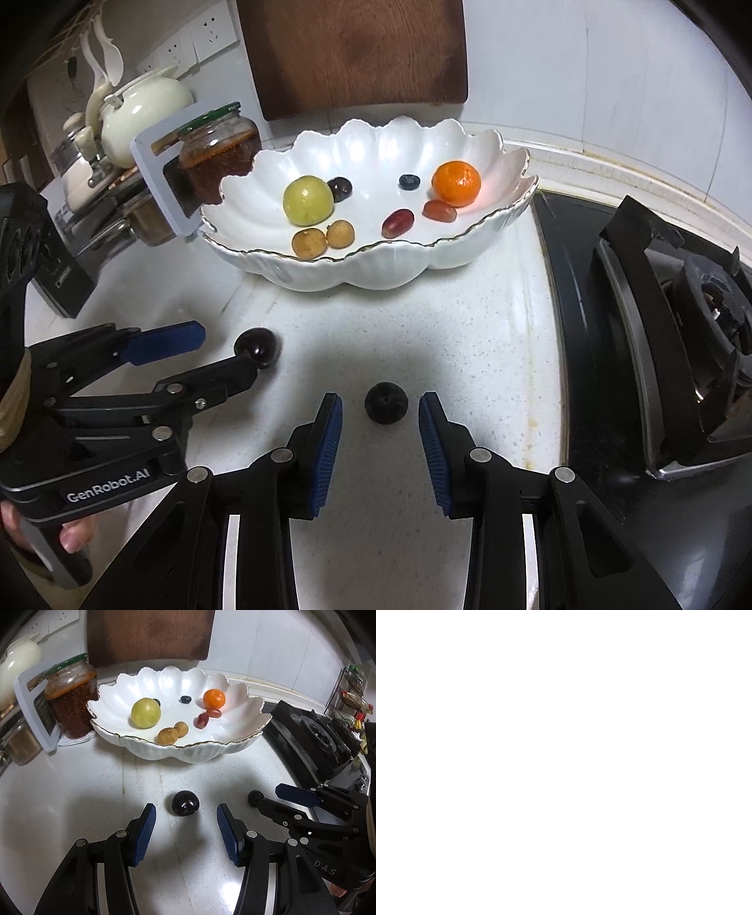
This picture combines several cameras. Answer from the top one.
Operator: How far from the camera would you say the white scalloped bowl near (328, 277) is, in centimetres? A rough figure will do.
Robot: approximately 16 cm
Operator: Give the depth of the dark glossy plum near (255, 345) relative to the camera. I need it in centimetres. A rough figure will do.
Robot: approximately 16 cm
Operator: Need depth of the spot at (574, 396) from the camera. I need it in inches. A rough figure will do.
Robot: approximately 5 in
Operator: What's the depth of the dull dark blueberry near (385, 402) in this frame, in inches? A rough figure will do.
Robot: approximately 6 in
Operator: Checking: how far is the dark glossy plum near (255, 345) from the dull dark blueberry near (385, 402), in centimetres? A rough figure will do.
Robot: approximately 9 cm
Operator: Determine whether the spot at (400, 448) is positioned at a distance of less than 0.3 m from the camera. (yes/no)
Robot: yes
